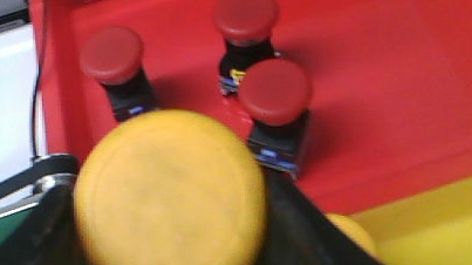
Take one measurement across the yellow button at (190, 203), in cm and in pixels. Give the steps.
True size ≈ 3.5 cm
Endpoints: (82, 242), (264, 177)
Size in pixels = √((264 − 82)² + (242 − 177)²) = 193 px
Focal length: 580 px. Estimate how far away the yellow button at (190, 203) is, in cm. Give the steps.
Distance from the camera = focal length × true size / size in pixels = 580 × 3.5 / 193 = 10.5 cm
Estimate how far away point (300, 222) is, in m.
0.09
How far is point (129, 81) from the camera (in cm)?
33.7
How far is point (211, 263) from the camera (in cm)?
8.3
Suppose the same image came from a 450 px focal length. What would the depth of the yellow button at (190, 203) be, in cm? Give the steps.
Distance from the camera = focal length × true size / size in pixels = 450 × 3.5 / 193 = 8.2 cm
